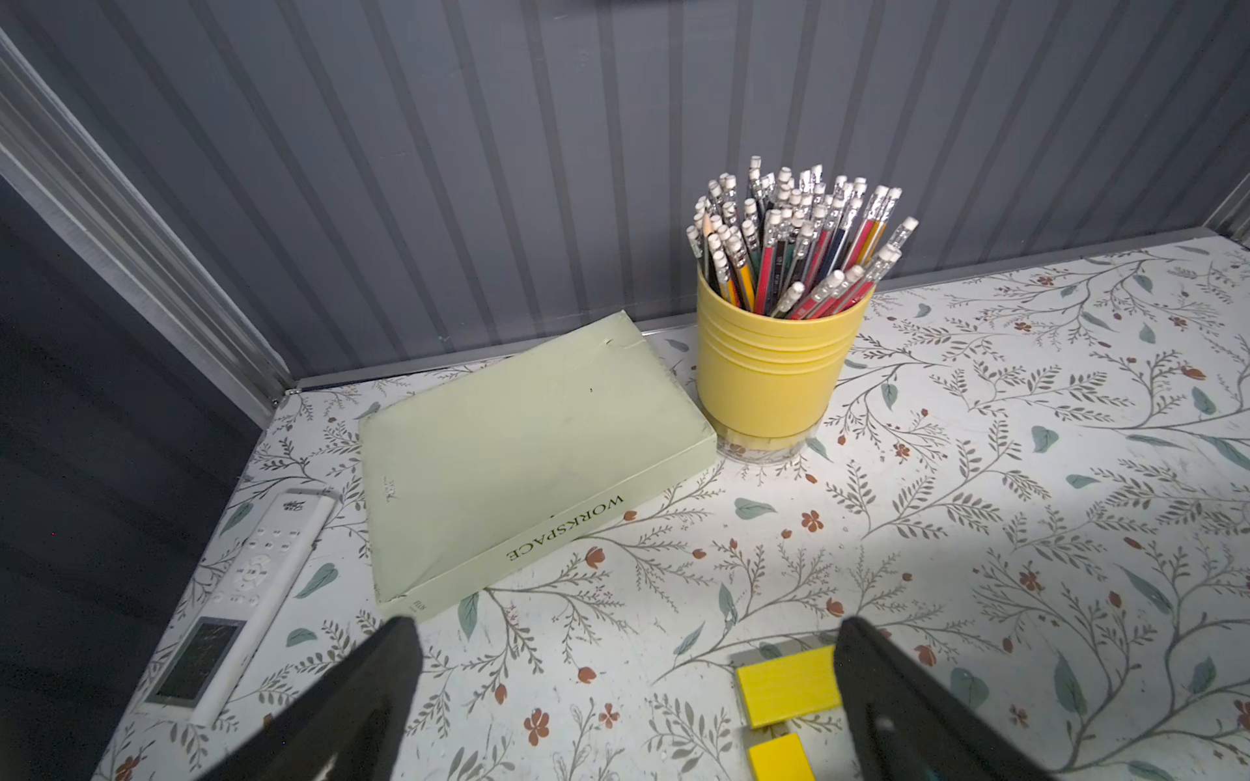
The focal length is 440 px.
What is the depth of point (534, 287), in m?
0.501
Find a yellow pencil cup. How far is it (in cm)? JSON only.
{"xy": [771, 377], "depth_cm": 29.6}
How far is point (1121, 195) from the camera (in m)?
0.518
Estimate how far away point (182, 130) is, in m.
0.355
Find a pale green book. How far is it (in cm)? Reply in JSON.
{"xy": [527, 461], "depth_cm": 35.5}
